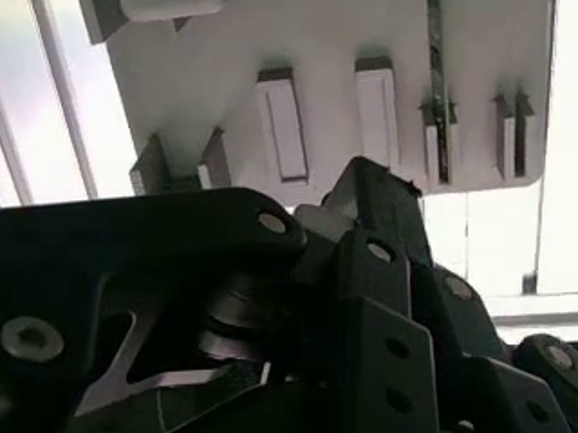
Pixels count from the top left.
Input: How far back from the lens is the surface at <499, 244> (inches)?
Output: Its depth is about 15.5 in.
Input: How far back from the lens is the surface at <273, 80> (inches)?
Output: Its depth is about 13.3 in.
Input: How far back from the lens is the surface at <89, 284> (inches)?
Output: Its depth is about 3.4 in.
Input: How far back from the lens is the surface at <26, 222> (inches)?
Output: Its depth is about 3.6 in.
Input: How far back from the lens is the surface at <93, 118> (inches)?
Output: Its depth is about 14.8 in.
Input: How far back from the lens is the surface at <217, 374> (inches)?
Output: Its depth is about 4.4 in.
